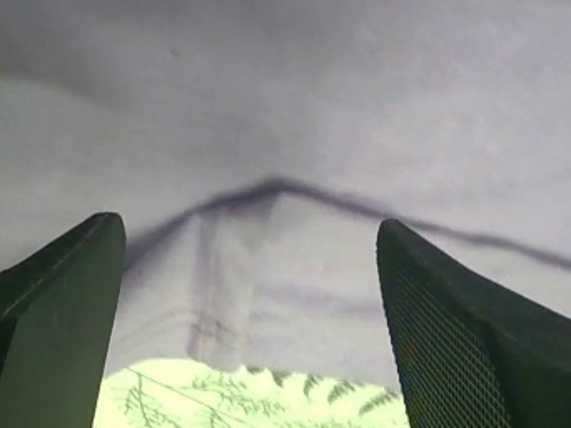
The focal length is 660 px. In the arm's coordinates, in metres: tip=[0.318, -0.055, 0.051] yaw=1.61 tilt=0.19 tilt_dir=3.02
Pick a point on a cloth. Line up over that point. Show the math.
Cloth: at (548, 76)
Where the gripper would land: (242, 133)
Gap right in the image ≈ 0.077 m
Gap up in the image ≈ 0.019 m
Image right, in the arm's axes = (cos(yaw), sin(yaw)) = (cos(1.61), sin(1.61)) = (-0.039, 0.999)
Image up, in the arm's axes = (-sin(yaw), cos(yaw)) = (-0.999, -0.039)
Move = gap right × image right + gap up × image up = 0.077 × (-0.039, 0.999) + 0.019 × (-0.999, -0.039) = (-0.022, 0.076) m
Goal = tip + move = (0.318, -0.055) + (-0.022, 0.076) = (0.296, 0.021) m
Distance to move = √((-0.022)² + 0.076²) = 0.079 m
Lined up already (within 0.02 m)? 0.079 ≥ 0.02, so no
